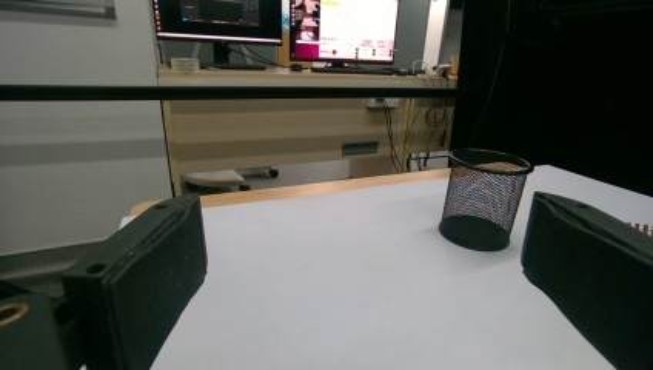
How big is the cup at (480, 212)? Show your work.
Real size ≈ 12.4 cm
Edges: (473, 248), (493, 151)
Size in the image = sqrt((493 - 473)^2 + (248 - 151)^2) = 99 px
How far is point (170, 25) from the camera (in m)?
1.566
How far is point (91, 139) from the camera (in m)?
1.232
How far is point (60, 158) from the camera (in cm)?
121.3
